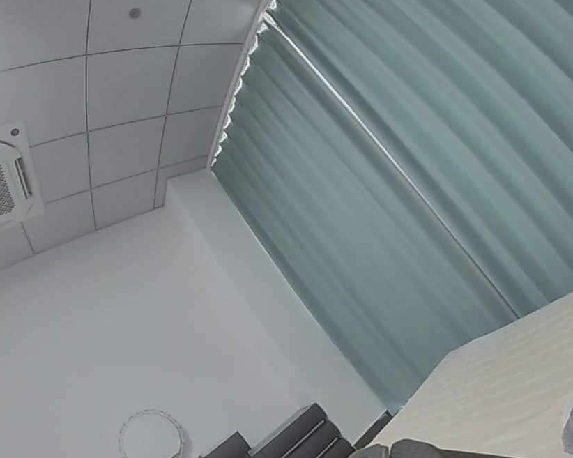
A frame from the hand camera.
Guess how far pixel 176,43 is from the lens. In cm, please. 230.6 cm
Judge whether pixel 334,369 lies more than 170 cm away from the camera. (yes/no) Yes
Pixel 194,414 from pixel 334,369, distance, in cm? 121.6 cm
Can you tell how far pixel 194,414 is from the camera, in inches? 106.9 in
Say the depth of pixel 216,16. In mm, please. 2286 mm
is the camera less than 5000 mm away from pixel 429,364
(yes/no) Yes
